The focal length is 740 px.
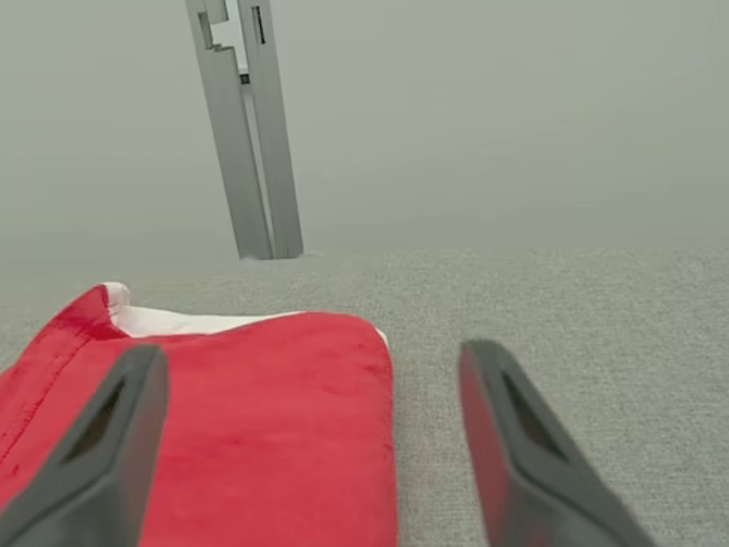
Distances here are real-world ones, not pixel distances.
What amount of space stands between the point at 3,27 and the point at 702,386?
28.18 inches

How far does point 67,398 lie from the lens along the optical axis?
10.77 inches

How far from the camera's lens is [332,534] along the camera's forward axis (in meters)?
0.231

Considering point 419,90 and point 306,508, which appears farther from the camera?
point 419,90

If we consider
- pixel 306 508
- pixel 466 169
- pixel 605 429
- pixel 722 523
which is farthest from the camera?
pixel 466 169

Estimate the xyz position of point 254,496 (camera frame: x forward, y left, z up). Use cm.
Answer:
(23.9, 3.6, -7.4)

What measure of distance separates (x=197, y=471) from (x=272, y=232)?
1.925ft

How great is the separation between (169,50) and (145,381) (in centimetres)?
69.9

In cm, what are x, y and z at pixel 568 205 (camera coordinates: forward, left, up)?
(78.4, -20.6, 6.9)

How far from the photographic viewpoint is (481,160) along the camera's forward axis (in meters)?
0.768

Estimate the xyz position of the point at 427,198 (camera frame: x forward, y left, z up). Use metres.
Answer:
(0.789, -0.064, 0.078)

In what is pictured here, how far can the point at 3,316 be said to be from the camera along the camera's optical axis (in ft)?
1.486

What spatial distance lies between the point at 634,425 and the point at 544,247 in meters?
0.189

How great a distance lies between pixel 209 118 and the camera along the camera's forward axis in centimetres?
76.2

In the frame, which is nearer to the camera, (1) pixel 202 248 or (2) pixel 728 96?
(2) pixel 728 96

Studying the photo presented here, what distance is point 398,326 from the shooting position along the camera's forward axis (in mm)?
394

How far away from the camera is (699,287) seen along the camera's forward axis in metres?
0.411

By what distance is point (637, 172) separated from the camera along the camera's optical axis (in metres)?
0.766

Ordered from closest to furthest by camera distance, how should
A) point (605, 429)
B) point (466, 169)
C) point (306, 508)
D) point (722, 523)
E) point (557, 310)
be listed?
point (306, 508) → point (722, 523) → point (605, 429) → point (557, 310) → point (466, 169)

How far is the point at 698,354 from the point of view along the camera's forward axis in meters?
0.352

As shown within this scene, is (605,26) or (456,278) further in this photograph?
(605,26)

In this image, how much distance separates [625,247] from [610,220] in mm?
336

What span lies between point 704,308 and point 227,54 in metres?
0.517
